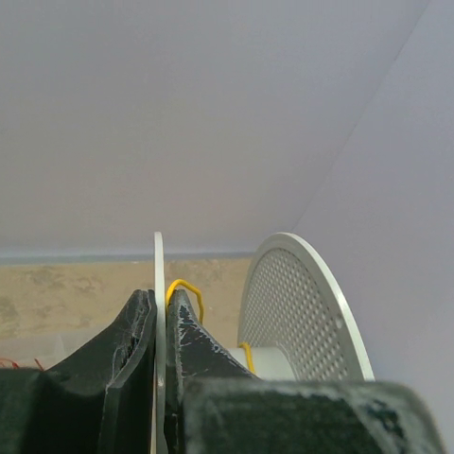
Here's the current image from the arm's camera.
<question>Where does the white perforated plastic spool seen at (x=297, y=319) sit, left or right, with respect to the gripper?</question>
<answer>right</answer>
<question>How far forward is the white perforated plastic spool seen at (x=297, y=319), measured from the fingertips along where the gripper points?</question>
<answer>roughly 6 mm</answer>
